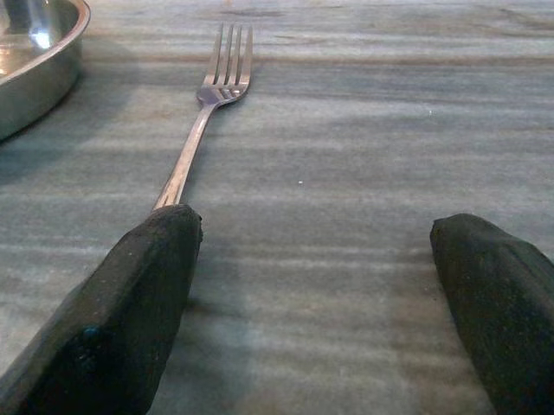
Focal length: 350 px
> Report the depth value at the fork at (202, 120). I need it in cm.
14.8 cm
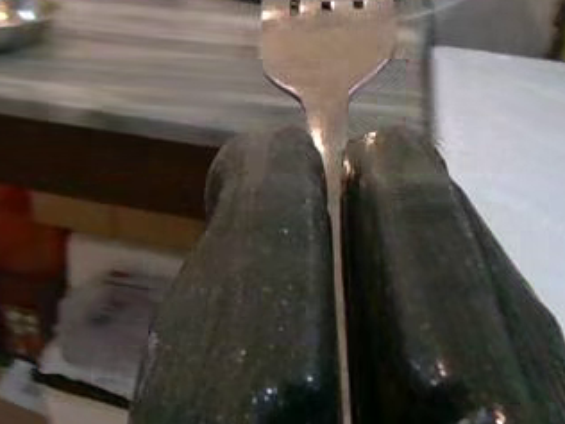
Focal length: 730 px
> Report the depth value at pixel (233, 313). I need it in cm.
6.2 cm
